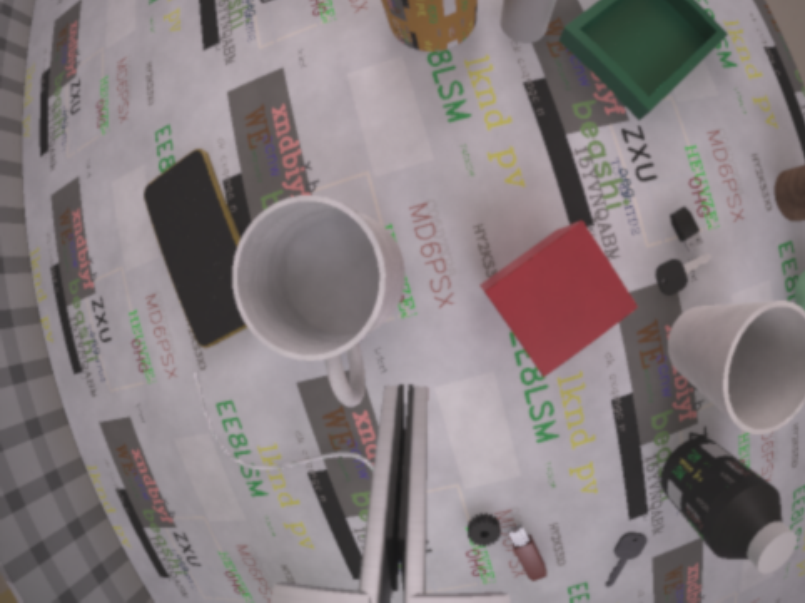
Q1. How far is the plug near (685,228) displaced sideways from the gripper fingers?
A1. Right by 185 millimetres.

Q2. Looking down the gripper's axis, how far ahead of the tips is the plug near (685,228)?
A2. 186 millimetres.

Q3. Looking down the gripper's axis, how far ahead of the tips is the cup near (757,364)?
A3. 114 millimetres.

